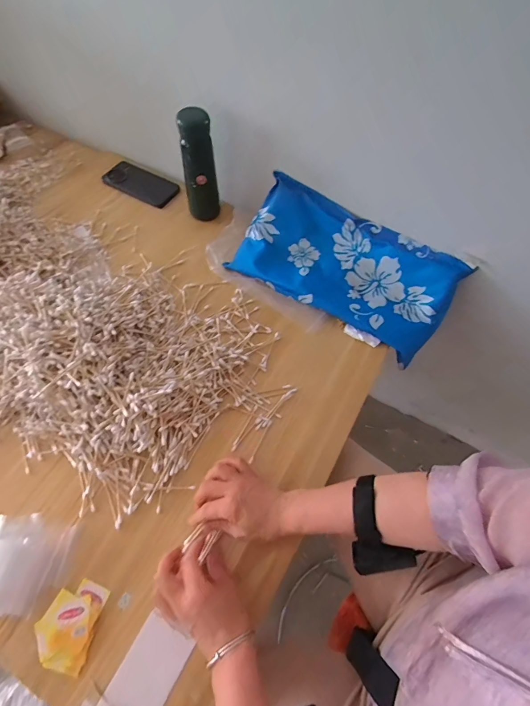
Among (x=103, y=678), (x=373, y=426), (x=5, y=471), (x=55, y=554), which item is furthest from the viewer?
(x=373, y=426)

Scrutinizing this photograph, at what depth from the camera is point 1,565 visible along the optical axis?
41.0 cm

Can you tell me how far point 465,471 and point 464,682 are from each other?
16.1cm

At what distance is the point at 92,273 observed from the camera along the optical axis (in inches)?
24.45

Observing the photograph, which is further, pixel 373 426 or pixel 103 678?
pixel 373 426

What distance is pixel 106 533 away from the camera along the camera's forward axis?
450 mm

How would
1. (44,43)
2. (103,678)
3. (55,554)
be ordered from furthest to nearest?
(44,43)
(55,554)
(103,678)

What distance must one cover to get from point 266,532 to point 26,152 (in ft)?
2.971

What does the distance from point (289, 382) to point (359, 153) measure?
347 mm

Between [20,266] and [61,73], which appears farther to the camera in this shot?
[61,73]

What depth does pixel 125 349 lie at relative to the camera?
51.5cm

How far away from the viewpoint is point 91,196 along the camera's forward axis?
2.331ft

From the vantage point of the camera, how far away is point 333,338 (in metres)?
0.584

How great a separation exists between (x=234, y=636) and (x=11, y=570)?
0.271 meters

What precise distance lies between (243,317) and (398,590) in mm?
440

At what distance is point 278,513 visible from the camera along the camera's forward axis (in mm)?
407

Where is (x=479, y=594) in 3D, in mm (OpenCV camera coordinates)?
(162, 183, 267)

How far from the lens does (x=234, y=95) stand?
21.74 inches

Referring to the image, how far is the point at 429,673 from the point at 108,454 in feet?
1.345

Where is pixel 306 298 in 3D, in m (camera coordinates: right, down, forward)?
(0.069, -0.090, 0.589)

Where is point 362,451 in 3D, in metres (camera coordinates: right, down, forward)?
(0.157, 0.158, 0.567)

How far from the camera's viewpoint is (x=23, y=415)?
1.636ft

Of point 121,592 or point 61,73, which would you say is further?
point 61,73
